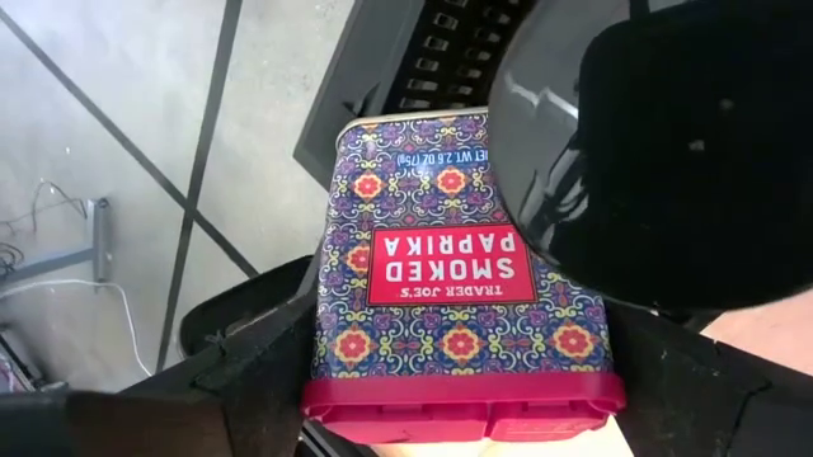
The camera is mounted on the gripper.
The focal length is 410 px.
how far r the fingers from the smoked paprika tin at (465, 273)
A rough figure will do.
2 centimetres
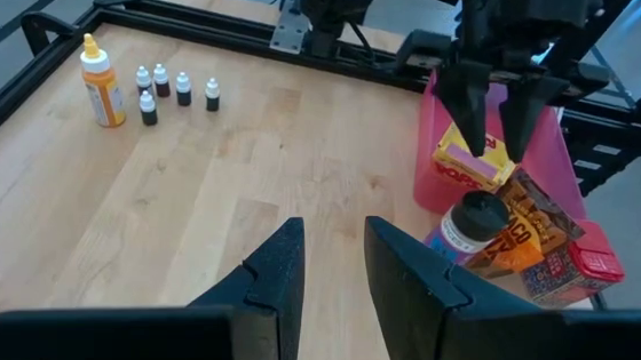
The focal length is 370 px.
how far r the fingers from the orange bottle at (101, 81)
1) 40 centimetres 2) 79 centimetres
1)
